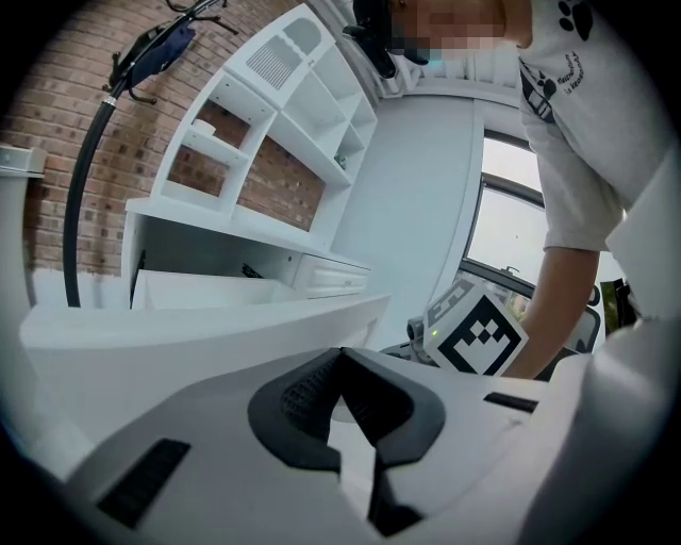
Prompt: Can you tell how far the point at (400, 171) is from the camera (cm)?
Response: approx. 124.7 cm

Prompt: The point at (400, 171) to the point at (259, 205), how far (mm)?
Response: approx. 1181 mm

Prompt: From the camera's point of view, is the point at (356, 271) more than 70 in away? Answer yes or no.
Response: no

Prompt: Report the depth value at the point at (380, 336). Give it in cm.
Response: approx. 123.1 cm

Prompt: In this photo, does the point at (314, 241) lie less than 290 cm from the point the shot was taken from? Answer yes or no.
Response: yes

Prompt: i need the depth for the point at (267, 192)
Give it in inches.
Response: approx. 36.8 in

